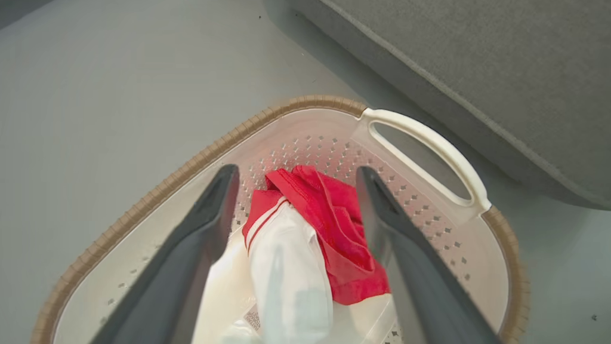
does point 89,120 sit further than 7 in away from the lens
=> yes
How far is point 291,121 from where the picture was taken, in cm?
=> Close to 24.5 cm.
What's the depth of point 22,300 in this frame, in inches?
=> 12.3 in, roughly.
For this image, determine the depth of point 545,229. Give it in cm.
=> I'd estimate 37.9 cm.
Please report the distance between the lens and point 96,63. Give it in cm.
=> 44.1 cm or so.
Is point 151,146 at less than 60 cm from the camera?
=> yes
